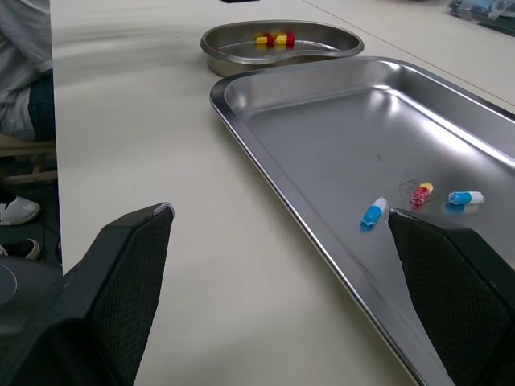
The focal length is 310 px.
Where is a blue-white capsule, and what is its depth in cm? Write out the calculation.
Position in the image: (456, 197)
Edge pixels: (448, 198), (484, 198)
Size in the image = 484 - 448 = 36 px
Real size ~ 2.3 cm
Depth = focal length * real size / size in the image = 310 * 2.3 / 36 = 19.8 cm
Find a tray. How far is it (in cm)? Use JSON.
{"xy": [235, 44], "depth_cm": 37.0}
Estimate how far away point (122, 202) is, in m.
0.185
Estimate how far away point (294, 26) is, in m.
0.382
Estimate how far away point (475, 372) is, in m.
0.063
